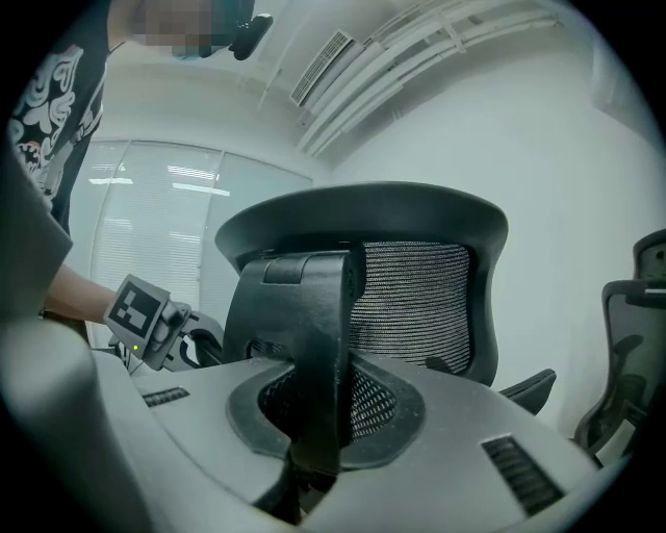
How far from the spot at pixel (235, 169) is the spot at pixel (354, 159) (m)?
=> 1.302 meters
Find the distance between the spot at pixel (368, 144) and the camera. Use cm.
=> 145.2 centimeters
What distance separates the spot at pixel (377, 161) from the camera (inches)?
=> 53.5 inches
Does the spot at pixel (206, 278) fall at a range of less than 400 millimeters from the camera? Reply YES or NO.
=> NO
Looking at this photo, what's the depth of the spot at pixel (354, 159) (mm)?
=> 1634 millimeters
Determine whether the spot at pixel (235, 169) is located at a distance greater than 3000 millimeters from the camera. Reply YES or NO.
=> NO
